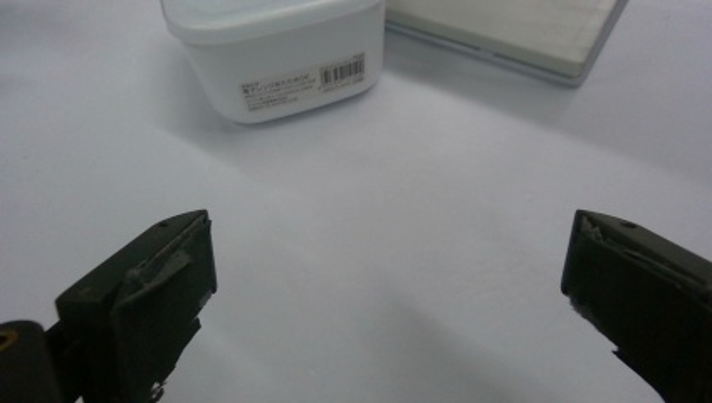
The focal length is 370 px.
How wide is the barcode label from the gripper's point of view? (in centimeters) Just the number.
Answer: 1.5
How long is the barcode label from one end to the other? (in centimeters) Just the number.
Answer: 6.9
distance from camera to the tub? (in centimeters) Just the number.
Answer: 18.0
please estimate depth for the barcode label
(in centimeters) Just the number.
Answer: 19.9
